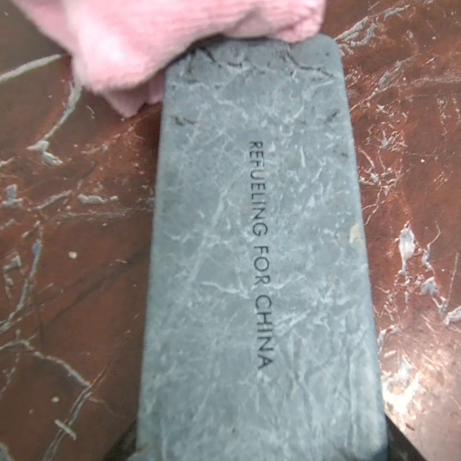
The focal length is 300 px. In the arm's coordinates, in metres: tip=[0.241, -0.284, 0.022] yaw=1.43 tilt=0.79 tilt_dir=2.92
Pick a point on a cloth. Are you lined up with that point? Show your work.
Cloth: at (158, 29)
Where the gripper would land if lowered vertically: (262, 421)
Gap right in the picture ≈ -0.037 m
Gap up in the picture ≈ 0.116 m
Picture right, in the arm's axes = (cos(yaw), sin(yaw)) = (cos(1.43), sin(1.43)) = (0.140, 0.990)
Picture up, in the arm's axes = (-sin(yaw), cos(yaw)) = (-0.990, 0.140)
Move = gap right × picture right + gap up × picture up = -0.037 × (0.140, 0.990) + 0.116 × (-0.990, 0.140) = (-0.120, -0.020) m
Target = tip + move = (0.241, -0.284) + (-0.120, -0.020) = (0.121, -0.304) m
Distance to move = √((-0.120)² + (-0.020)²) = 0.122 m
Lined up (within 0.02 m)? 0.122 ≥ 0.02, so no
